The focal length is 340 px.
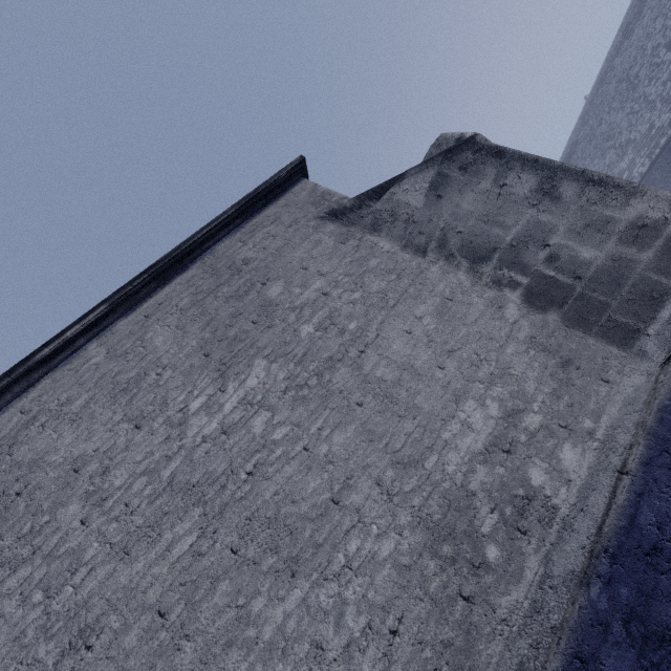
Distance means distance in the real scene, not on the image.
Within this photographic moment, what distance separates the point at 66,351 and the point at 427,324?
4256mm

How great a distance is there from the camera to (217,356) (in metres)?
3.80

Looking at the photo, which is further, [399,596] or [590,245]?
[590,245]

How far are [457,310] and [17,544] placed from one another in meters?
4.77

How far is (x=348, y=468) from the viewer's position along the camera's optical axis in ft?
9.82

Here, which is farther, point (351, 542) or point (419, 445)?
point (419, 445)

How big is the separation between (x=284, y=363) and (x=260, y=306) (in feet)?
2.91

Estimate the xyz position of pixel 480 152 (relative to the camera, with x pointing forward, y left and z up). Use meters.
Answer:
(3.78, -1.63, 2.06)

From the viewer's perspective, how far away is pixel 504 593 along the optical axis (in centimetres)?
241

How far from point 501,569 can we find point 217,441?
2.60 meters

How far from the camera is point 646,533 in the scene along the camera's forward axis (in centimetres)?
236

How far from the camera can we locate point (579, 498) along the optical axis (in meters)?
2.64

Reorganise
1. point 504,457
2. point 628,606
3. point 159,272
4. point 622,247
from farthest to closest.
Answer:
point 159,272 > point 622,247 > point 504,457 > point 628,606

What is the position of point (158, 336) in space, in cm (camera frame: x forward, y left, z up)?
(407, 214, -1)

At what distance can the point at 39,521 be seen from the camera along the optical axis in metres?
3.07

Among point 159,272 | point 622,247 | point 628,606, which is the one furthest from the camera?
point 159,272

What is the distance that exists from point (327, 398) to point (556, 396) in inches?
84.2

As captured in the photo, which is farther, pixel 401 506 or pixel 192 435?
pixel 192 435

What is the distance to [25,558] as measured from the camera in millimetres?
2922

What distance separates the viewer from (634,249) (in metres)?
3.17

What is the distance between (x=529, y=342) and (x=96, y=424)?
4583 mm

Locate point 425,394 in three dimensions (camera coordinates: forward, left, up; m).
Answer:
(3.27, -0.87, -0.58)

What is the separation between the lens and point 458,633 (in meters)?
2.33
